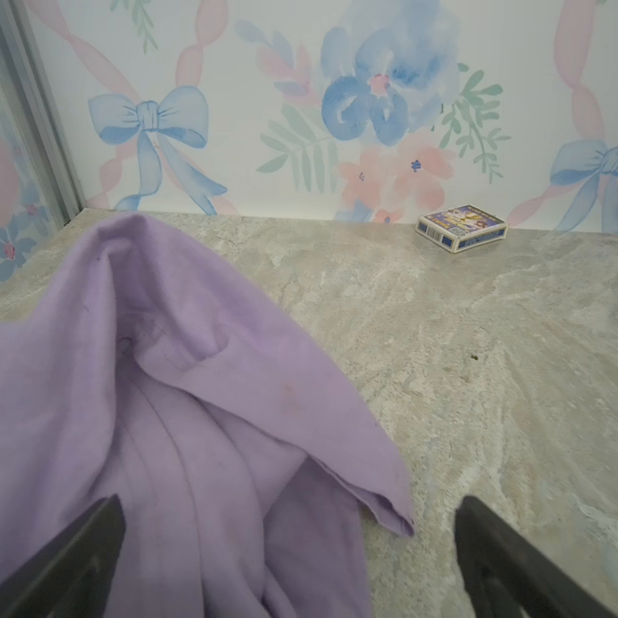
From the fingertips, the distance to the cloth located at (273, 466) comes to 2.7 inches.
